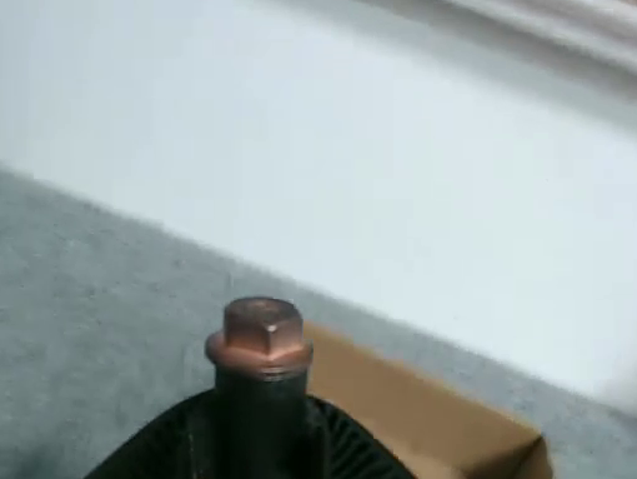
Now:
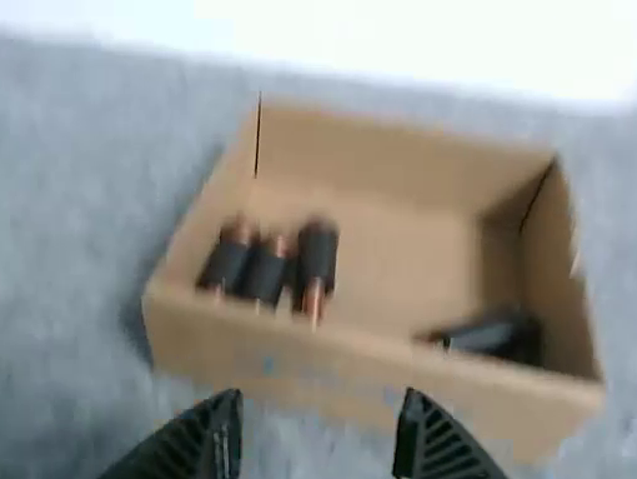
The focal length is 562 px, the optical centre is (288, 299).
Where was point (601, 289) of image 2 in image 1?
out of view
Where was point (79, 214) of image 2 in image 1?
[115, 379]
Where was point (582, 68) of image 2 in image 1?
[565, 356]
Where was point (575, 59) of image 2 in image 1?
[559, 347]
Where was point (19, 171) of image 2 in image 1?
[72, 328]
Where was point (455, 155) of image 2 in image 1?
[454, 411]
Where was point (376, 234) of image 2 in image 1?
hidden
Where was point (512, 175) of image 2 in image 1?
[501, 441]
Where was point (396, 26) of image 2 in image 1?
[414, 284]
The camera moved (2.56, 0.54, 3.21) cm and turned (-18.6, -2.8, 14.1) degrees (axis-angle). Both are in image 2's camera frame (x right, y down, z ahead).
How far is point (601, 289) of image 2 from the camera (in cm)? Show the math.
Same point in image 1: out of view, so can't triangulate
Depth ≈ 27.7 cm
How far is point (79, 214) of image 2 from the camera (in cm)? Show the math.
Same point in image 1: (115, 379)
Lens distortion: small
Corrected for the turn = (115, 379) rotated by (18.6, 2.8, -14.1) degrees = (147, 233)
Parallax in x = 147 − 79 = 68 px
Pixels from centre = 147 − 288 = -141 px
Depth = (focal length × move right − pixels from centre × move ahead) ÷ parallax = (562 × 2.56 − (-141) × 3.21) ÷ 68 = (1438.72 − (-452.61)) ÷ 68 = 1891.33 ÷ 68 = 27.8 cm
